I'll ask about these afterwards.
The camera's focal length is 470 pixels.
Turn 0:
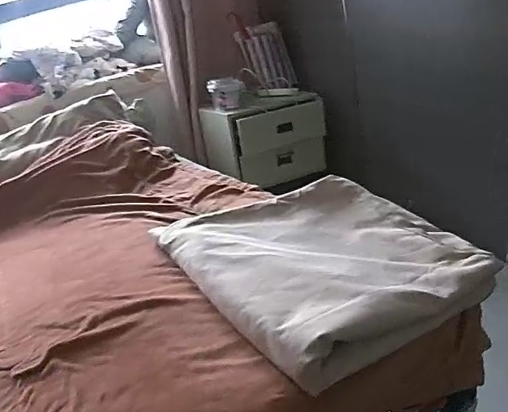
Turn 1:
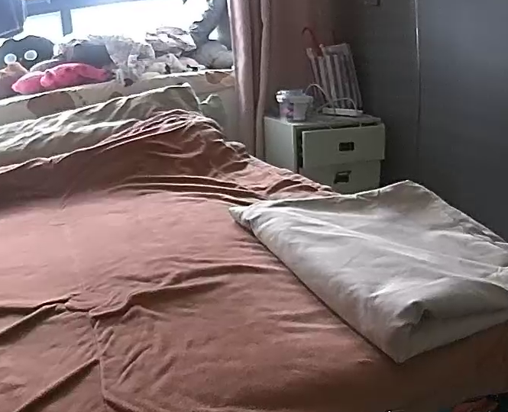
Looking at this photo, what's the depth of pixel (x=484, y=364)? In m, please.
Pixel (x=484, y=364) lies at roughly 0.43 m from the camera.

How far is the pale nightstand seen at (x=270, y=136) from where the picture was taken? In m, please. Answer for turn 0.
In camera coordinates, the pale nightstand seen at (x=270, y=136) has a depth of 1.99 m.

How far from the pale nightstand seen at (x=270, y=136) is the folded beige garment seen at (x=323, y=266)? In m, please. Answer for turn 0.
The 3D distance between the folded beige garment seen at (x=323, y=266) and the pale nightstand seen at (x=270, y=136) comes to 1.55 m.

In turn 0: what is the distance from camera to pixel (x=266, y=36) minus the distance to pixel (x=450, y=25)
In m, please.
Pixel (x=266, y=36) is farther from the camera than pixel (x=450, y=25) by 0.68 m.

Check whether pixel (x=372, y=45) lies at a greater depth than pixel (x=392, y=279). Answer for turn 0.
yes

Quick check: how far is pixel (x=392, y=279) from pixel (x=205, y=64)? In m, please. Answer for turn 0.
Going straight from pixel (x=392, y=279) to pixel (x=205, y=64) covers 1.85 m.

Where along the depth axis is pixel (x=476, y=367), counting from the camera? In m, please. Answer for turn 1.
The range from the camera to pixel (x=476, y=367) is 0.42 m.

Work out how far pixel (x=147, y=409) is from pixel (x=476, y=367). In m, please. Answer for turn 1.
The distance separating pixel (x=147, y=409) and pixel (x=476, y=367) is roughly 0.32 m.

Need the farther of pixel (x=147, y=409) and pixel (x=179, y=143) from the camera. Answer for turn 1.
Of pixel (x=147, y=409) and pixel (x=179, y=143), the camera is farther from pixel (x=179, y=143).

